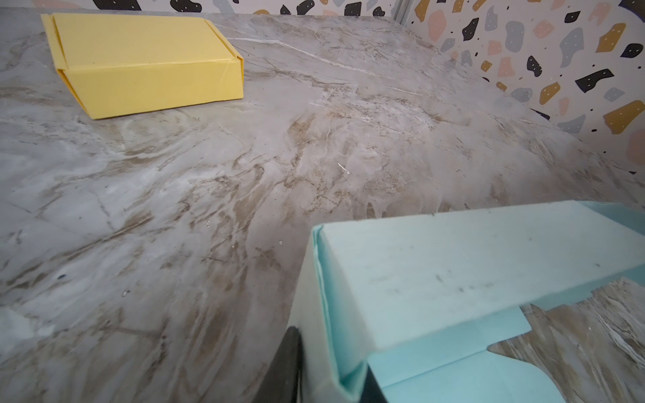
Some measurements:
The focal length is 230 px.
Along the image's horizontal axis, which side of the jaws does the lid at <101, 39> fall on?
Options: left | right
left
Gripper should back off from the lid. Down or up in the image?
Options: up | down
down
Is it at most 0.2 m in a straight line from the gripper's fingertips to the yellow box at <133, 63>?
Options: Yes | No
No
